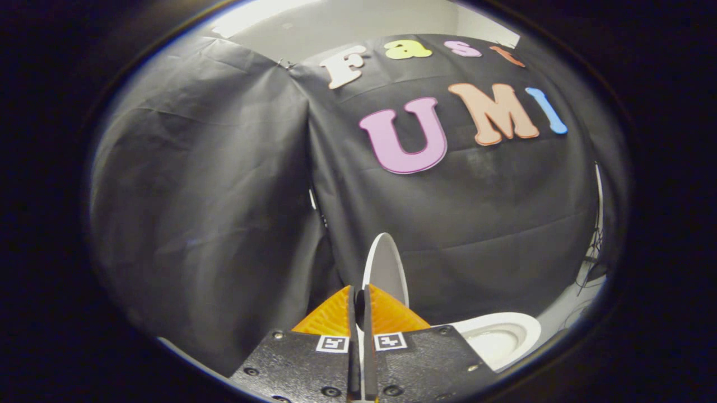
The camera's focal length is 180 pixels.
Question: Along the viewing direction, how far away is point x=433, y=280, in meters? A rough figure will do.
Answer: 0.53 m

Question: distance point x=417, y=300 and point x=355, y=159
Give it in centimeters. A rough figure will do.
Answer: 63 cm

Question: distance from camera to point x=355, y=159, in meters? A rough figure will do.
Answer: 0.64 m

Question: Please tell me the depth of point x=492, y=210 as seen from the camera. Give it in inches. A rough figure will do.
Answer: 19 in

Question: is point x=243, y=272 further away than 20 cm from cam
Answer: Yes

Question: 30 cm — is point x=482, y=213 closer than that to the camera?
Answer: No

